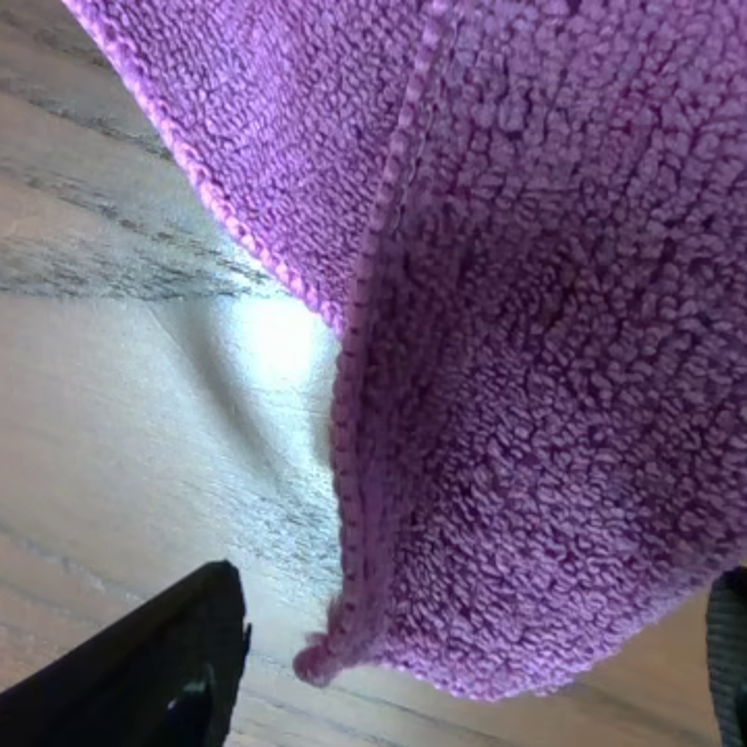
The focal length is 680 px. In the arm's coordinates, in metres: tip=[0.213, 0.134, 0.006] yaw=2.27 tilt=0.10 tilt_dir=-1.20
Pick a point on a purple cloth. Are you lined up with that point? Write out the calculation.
Purple cloth: pixel (685, 237)
Going straight down, the gripper lands at: (470, 601)
Gap right in the image ≈ 0.025 m
Gap up in the image ≈ 0.053 m
Image right, in the arm's axes = (cos(yaw), sin(yaw)) = (cos(2.27), sin(2.27)) = (-0.644, 0.765)
Image up, in the arm's axes = (-sin(yaw), cos(yaw)) = (-0.765, -0.644)
Move = gap right * image right + gap up * image up = 0.025 * (-0.644, 0.765) + 0.053 * (-0.765, -0.644) = (-0.057, -0.015) m
Target = tip + move = (0.213, 0.134) + (-0.057, -0.015) = (0.156, 0.119) m
Length of the move = sqrt((-0.057)^2 + (-0.015)^2) = 0.059 m
Lined up (within 0.02 m)? 0.059 >= 0.02, so no
